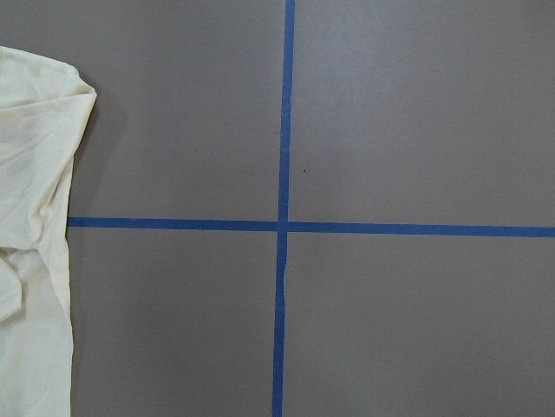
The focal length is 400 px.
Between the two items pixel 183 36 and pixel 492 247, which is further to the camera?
pixel 183 36

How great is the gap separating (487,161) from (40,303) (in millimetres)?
467

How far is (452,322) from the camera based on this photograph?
387mm

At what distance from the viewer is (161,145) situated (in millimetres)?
413

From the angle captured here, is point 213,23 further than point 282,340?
Yes

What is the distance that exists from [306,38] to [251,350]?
32.3cm

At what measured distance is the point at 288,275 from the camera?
395mm

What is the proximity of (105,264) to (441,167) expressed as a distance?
1.156ft

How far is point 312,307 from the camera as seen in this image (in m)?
0.391

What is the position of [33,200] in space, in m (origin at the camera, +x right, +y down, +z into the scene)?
(-0.238, -0.007, 0.389)

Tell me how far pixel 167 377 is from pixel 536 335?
35.8 cm

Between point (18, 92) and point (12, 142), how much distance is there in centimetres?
5.4

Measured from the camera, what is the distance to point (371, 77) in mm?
416

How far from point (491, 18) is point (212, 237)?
1.217 ft

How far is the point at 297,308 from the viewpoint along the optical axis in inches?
15.40

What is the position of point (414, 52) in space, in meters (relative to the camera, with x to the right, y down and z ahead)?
(0.142, -0.161, 0.418)

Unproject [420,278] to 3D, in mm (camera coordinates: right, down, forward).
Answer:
(140, 70, 393)

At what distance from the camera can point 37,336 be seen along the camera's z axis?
389 mm

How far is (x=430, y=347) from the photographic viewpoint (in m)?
0.385

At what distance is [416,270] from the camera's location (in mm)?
394

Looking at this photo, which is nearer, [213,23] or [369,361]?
[369,361]
